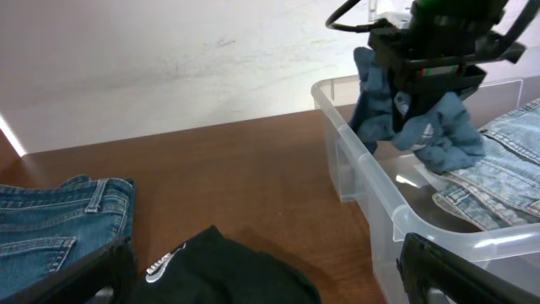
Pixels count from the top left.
distance camera point [217, 230] around 28.4 centimeters
What's the distance from my viewpoint to the blue cloth located at [439, 138]? around 26.1 centimeters
Please report the distance between the lens and point [453, 84]. around 21.6 centimeters
please estimate depth for point [24, 129] around 61.9 centimeters
